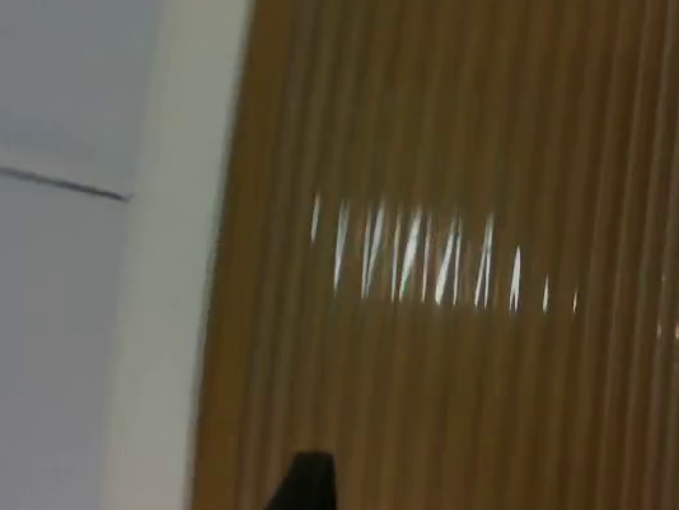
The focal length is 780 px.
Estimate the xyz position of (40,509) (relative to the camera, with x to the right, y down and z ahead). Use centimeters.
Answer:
(-19.2, 16.3, 50.1)

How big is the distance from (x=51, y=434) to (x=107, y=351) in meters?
0.06

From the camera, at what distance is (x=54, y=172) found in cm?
46.3

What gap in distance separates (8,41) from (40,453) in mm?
248

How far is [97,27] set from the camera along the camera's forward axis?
0.45m

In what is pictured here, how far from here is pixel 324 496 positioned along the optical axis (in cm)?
10.1

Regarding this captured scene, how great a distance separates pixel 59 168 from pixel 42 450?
0.585 feet

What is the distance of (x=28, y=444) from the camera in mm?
486

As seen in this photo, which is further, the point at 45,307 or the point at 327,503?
the point at 45,307

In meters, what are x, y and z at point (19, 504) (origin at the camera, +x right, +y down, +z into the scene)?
(-0.200, 0.156, 0.489)

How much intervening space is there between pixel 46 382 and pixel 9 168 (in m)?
0.13

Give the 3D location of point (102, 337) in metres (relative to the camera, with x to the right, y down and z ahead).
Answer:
(-0.154, 0.054, 0.510)

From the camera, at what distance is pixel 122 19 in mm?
463

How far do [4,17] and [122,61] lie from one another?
0.07 meters

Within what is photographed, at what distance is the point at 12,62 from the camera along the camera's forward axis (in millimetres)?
428

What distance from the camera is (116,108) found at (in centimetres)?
47.9

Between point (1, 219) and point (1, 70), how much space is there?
0.08 metres

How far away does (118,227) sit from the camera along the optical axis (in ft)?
1.65

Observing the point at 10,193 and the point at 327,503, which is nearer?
the point at 327,503

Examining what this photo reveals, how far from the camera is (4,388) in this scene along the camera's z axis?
467 millimetres
